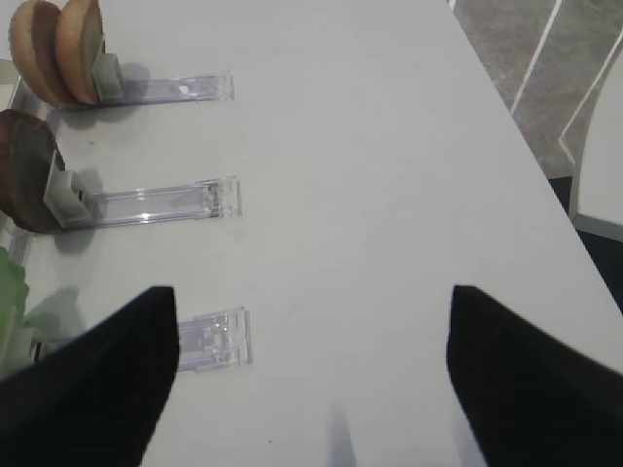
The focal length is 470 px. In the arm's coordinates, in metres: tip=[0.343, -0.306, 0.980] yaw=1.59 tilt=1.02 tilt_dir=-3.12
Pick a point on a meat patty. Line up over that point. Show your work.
Meat patty: pixel (25, 181)
Going straight down, the gripper lands at: (312, 459)
Gap right in the image: about -0.172 m
Gap up in the image: about 0.138 m
Image right, in the arm's axes = (cos(yaw), sin(yaw)) = (cos(1.59), sin(1.59)) = (-0.019, 1.000)
Image up, in the arm's axes = (-sin(yaw), cos(yaw)) = (-1.000, -0.019)
Move = gap right * image right + gap up * image up = -0.172 * (-0.019, 1.000) + 0.138 * (-1.000, -0.019) = (-0.135, -0.175) m
Target = tip + move = (0.343, -0.306) + (-0.135, -0.175) = (0.208, -0.481) m
Distance to move = sqrt((-0.135)^2 + (-0.175)^2) = 0.221 m
Lined up before the move (within 0.02 m)? 0.221 >= 0.02, so no
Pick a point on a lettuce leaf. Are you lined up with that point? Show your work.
Lettuce leaf: pixel (9, 292)
Going straight down, the gripper lands at: (312, 459)
Gap right in the image: about -0.161 m
Gap up in the image: about 0.069 m
Image right, in the arm's axes = (cos(yaw), sin(yaw)) = (cos(1.59), sin(1.59)) = (-0.019, 1.000)
Image up, in the arm's axes = (-sin(yaw), cos(yaw)) = (-1.000, -0.019)
Move = gap right * image right + gap up * image up = -0.161 * (-0.019, 1.000) + 0.069 * (-1.000, -0.019) = (-0.066, -0.162) m
Target = tip + move = (0.343, -0.306) + (-0.066, -0.162) = (0.277, -0.468) m
Distance to move = sqrt((-0.066)^2 + (-0.162)^2) = 0.175 m
Lined up (within 0.02 m)? 0.175 >= 0.02, so no
